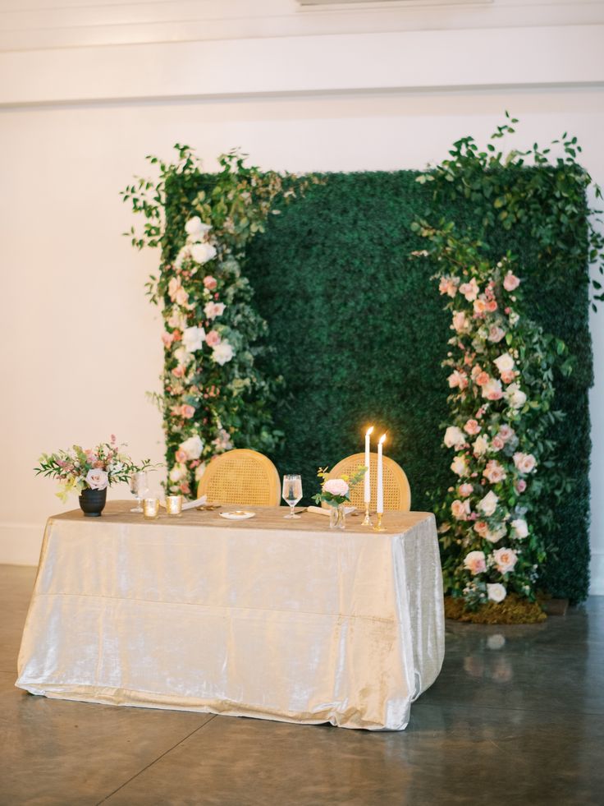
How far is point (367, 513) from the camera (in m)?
3.82
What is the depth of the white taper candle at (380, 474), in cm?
361.9
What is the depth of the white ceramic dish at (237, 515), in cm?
400.6
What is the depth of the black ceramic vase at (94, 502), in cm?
402.7
